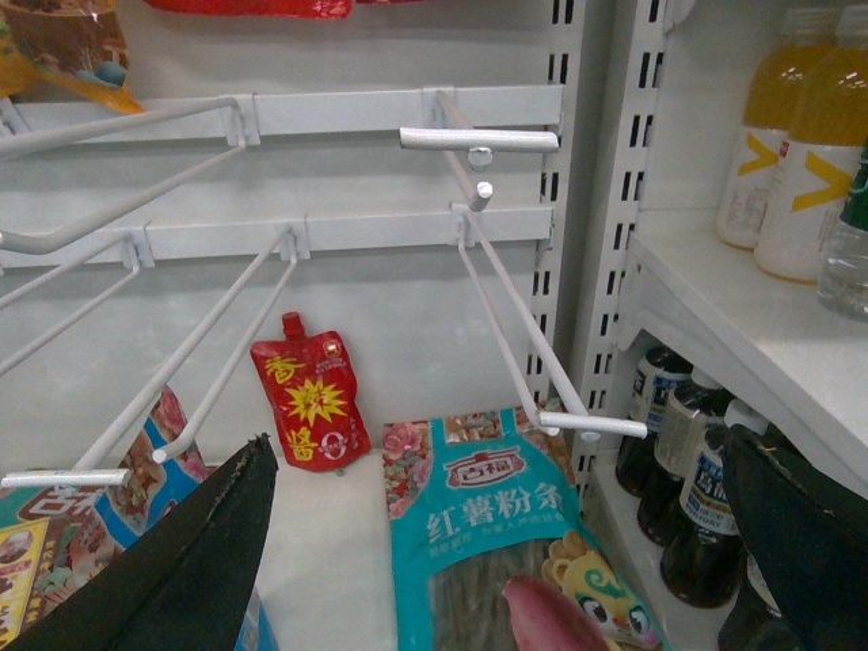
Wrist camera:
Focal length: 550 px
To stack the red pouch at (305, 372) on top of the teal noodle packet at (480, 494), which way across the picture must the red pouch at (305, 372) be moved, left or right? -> Right.
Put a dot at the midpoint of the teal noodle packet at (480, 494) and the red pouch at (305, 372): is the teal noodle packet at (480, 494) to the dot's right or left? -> Right.
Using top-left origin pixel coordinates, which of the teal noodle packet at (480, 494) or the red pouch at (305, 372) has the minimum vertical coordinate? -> The red pouch.
